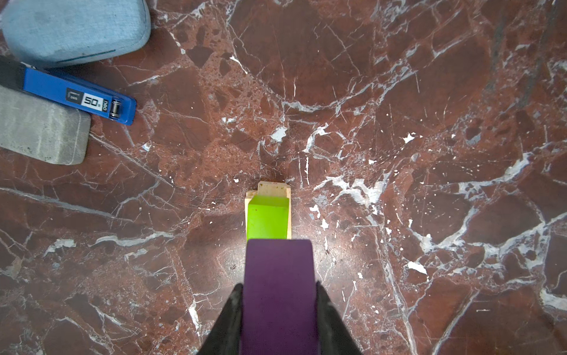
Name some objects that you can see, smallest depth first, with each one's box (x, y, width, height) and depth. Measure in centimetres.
1. bright green block: [247, 195, 42, 45]; 14.4 cm
2. blue stapler: [0, 57, 136, 68]; 21.2 cm

